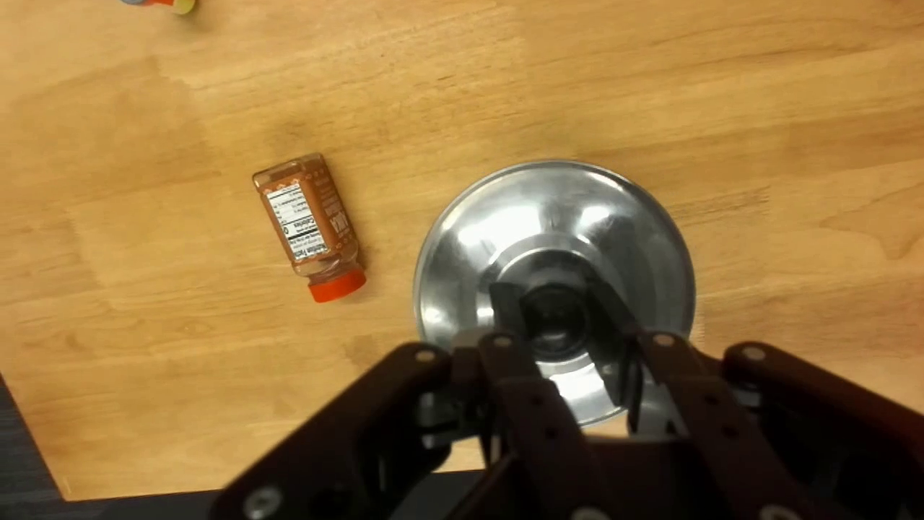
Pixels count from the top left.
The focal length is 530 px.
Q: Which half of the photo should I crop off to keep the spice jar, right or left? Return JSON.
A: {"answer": "right"}
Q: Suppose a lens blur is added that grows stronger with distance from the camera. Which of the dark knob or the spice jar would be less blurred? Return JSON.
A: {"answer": "the dark knob"}
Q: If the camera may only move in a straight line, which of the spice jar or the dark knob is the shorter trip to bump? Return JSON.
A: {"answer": "the dark knob"}
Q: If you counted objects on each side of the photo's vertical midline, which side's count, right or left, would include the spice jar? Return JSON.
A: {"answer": "left"}
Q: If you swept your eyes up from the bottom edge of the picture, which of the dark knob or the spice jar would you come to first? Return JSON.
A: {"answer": "the dark knob"}
